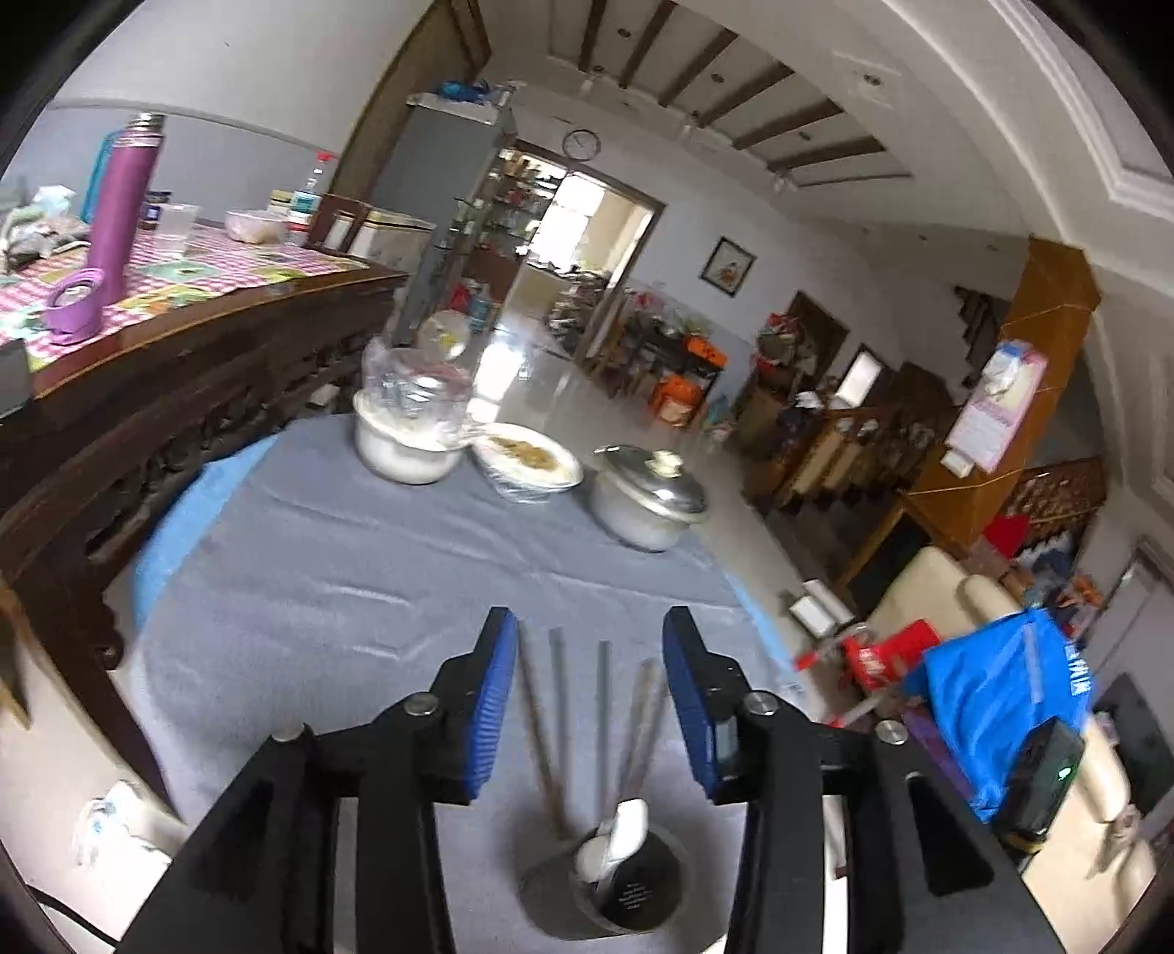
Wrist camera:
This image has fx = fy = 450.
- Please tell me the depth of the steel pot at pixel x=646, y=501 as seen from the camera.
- Around 26.5 inches.
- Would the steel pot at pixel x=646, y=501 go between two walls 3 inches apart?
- nope
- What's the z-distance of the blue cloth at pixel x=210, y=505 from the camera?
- Around 14.3 inches.
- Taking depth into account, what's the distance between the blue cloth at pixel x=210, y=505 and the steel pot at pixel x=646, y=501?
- Estimated: 23.1 inches.
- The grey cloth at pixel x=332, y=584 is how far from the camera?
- I'd say 15.5 inches.
